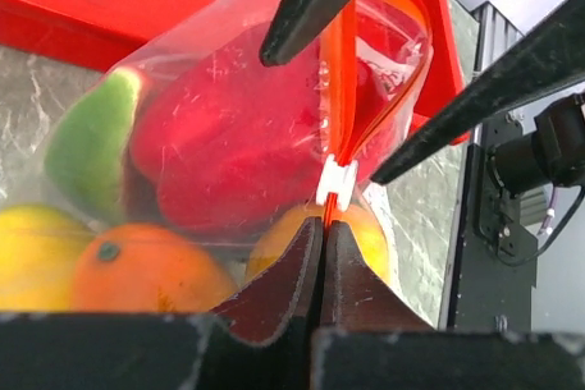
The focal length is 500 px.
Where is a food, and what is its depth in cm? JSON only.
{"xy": [137, 267], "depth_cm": 15.6}
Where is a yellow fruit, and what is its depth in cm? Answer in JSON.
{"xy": [32, 246], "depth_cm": 17.8}
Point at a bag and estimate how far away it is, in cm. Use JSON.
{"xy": [149, 206], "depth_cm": 17.6}
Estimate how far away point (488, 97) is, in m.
0.108
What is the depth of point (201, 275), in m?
0.160
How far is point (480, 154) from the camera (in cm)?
58.4
